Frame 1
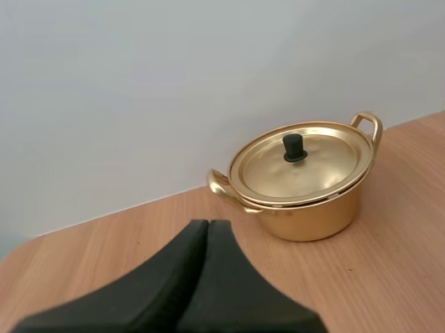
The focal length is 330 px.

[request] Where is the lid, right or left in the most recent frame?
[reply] right
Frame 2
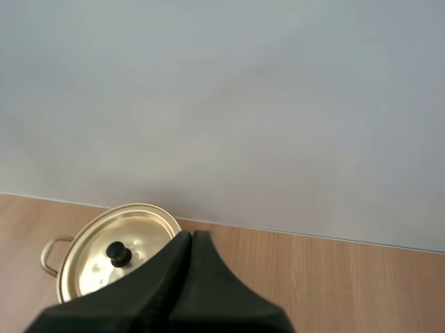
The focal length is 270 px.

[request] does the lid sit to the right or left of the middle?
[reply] left
